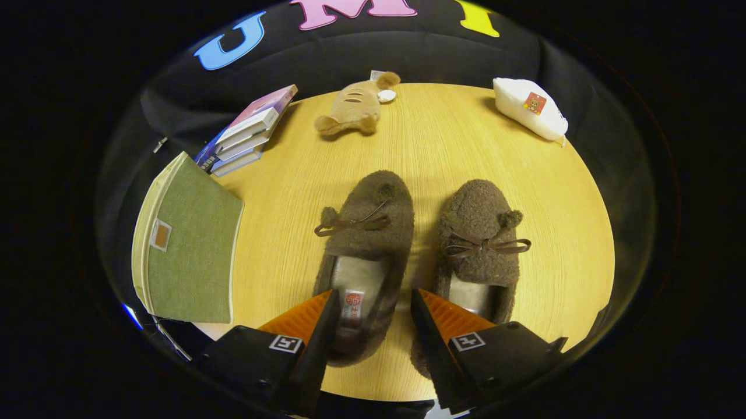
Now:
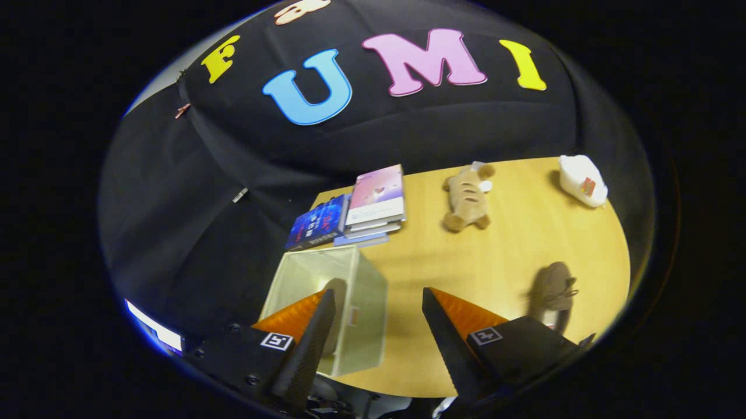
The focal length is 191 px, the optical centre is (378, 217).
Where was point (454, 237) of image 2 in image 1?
[327, 146]
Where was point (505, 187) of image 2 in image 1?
[417, 104]
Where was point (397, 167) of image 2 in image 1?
[289, 87]
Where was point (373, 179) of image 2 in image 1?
[261, 100]
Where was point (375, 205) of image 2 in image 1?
[247, 119]
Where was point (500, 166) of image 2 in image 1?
[419, 85]
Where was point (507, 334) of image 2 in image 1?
on the gripper
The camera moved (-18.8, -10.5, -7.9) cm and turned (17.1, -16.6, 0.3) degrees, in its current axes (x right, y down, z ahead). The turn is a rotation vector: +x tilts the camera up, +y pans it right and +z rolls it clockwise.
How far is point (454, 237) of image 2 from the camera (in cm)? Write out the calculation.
In image 1: (327, 146)
Lens distortion: too large to triangulate
Estimated depth ~ 46.5 cm
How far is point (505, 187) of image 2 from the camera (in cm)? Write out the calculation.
In image 1: (417, 104)
Lens distortion: too large to triangulate
Estimated depth ~ 50.2 cm
